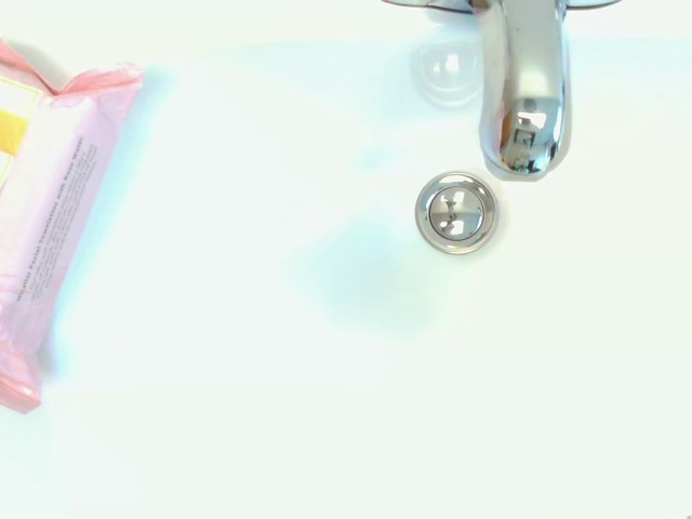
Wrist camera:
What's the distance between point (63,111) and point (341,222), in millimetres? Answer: 189 millimeters
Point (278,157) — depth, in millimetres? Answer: 444 millimeters
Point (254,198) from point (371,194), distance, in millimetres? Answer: 80 millimeters
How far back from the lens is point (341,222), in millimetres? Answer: 440 millimeters
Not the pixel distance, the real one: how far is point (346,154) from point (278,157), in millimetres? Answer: 47 millimeters
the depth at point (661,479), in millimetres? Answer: 418 millimeters
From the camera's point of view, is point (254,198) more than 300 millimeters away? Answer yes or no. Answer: Yes
